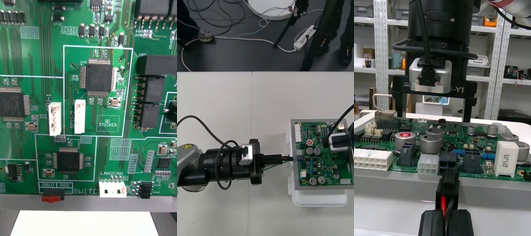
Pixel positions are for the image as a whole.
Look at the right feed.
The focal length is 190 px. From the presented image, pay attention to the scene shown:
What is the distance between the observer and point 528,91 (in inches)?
111.12

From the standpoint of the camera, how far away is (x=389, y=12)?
2.344 m

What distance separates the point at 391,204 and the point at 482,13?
3003mm

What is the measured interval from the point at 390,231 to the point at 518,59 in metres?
3.044

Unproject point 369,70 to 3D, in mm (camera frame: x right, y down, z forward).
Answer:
(-895, -585, 2434)

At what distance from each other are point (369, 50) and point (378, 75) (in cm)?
41.2

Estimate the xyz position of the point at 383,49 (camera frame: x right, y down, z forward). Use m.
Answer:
(-0.695, -0.815, 2.356)

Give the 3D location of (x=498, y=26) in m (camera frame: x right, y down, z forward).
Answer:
(0.671, -1.096, 2.309)

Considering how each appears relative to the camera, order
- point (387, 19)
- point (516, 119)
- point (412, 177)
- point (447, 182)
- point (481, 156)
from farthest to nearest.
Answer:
point (516, 119), point (387, 19), point (481, 156), point (412, 177), point (447, 182)

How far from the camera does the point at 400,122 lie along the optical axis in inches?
9.60

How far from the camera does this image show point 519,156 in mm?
158

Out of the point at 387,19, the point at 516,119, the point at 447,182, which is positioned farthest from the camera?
the point at 516,119

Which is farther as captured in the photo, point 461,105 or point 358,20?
point 461,105

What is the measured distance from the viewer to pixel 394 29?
2.533m

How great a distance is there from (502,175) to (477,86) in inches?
113.78

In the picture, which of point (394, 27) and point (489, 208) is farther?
point (394, 27)

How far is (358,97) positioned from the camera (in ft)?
9.008

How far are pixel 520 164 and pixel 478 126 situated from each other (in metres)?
0.108

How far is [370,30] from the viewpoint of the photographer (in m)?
2.635

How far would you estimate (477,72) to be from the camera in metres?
2.512

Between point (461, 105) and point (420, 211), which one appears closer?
point (420, 211)

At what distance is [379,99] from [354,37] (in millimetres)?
950

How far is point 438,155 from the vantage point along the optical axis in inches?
6.74
